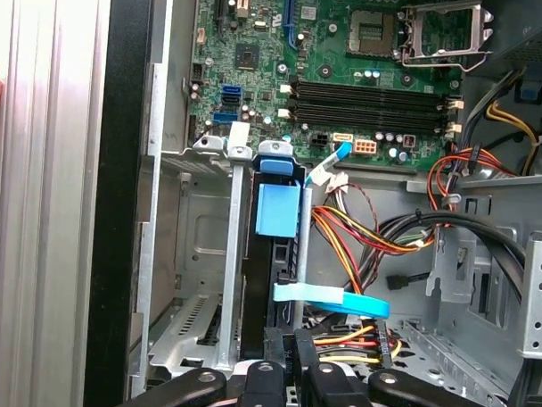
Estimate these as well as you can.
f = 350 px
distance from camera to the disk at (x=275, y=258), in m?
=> The disk at (x=275, y=258) sits about 0.186 metres away.
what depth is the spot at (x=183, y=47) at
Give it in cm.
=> Close to 28.7 centimetres.
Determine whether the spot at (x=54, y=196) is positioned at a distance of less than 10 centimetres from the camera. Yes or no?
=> No.
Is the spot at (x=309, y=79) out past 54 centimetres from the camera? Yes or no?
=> No.
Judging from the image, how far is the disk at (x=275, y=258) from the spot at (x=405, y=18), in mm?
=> It comes to 263 millimetres.
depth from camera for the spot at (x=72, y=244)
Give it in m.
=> It's roughly 0.334 metres from the lens.
